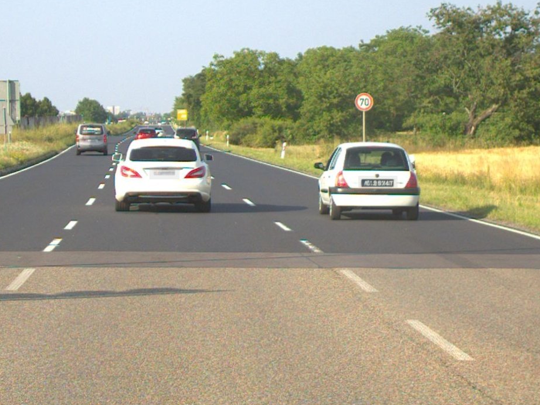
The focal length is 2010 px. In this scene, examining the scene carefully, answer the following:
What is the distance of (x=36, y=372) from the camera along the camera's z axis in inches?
517

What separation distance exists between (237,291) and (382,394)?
7660 mm

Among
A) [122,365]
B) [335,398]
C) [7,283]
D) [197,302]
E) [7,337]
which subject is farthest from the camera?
[7,283]

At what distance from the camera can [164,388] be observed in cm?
1238

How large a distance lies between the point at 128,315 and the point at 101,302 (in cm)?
129

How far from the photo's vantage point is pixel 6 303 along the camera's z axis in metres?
18.3

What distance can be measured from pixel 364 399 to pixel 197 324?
475 centimetres

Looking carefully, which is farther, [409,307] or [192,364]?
[409,307]

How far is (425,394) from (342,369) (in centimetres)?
122

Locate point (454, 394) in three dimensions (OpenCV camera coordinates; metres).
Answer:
(1.12, 1.17, 12.38)

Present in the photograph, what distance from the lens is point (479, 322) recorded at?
17.1 metres

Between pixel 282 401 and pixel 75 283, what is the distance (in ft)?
29.6

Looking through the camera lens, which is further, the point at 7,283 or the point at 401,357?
the point at 7,283

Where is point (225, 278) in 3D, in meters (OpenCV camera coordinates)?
(-0.48, 0.81, 21.69)

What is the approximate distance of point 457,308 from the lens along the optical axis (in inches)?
723

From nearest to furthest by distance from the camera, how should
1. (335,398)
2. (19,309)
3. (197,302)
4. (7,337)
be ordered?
(335,398), (7,337), (19,309), (197,302)

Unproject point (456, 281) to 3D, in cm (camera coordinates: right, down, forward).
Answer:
(200, 84, 2178)

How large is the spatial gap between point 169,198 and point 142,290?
57.6 ft

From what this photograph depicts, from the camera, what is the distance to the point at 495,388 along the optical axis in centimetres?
1274

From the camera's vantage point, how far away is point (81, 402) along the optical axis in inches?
463

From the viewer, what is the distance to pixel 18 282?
68.0ft

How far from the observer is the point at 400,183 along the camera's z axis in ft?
116
